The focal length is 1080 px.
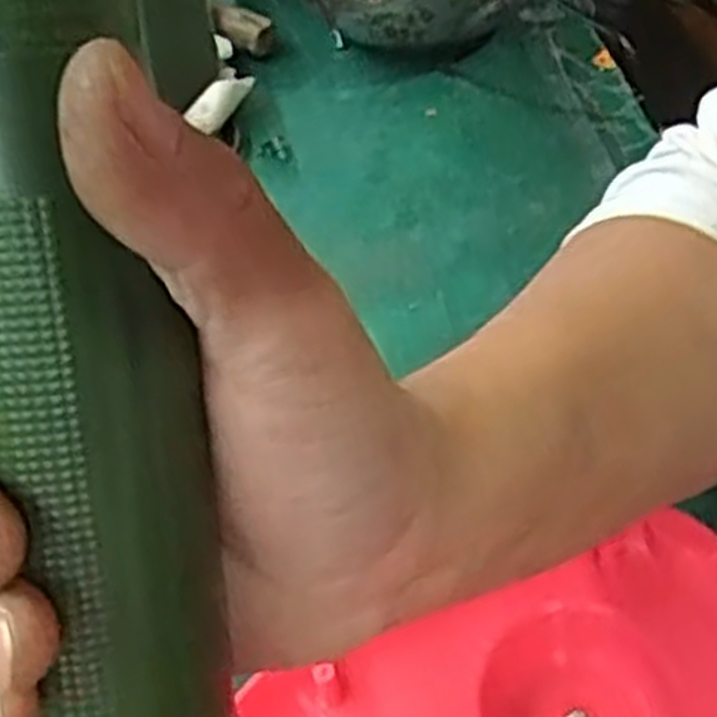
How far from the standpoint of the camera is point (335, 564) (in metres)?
0.202

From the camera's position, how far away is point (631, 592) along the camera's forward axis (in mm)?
334

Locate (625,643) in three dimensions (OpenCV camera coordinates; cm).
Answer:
(8.1, 8.6, 33.1)

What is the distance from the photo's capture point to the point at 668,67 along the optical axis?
905 mm

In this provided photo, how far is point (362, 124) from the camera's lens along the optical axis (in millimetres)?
566

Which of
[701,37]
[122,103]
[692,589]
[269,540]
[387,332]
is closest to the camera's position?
[122,103]

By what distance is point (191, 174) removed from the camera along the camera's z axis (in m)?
0.152

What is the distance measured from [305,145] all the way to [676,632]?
0.327m

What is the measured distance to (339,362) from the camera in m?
0.183

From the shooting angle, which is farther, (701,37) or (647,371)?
(701,37)

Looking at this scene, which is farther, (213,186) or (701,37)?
(701,37)

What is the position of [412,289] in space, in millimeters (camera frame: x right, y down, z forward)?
(25, -31, 485)

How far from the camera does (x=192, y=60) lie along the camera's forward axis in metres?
0.179

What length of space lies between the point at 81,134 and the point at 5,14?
0.083ft

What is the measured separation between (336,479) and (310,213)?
0.348m

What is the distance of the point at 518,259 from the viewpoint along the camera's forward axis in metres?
0.498

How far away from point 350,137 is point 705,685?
33.9 cm

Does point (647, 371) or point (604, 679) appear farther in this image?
point (604, 679)

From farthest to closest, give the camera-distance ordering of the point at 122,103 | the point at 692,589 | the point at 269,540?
the point at 692,589
the point at 269,540
the point at 122,103

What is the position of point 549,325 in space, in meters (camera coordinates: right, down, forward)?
(0.049, -0.009, 0.276)

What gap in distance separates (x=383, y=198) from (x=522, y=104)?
100 millimetres

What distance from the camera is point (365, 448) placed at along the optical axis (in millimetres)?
190

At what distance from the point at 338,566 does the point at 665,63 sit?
2.655 feet
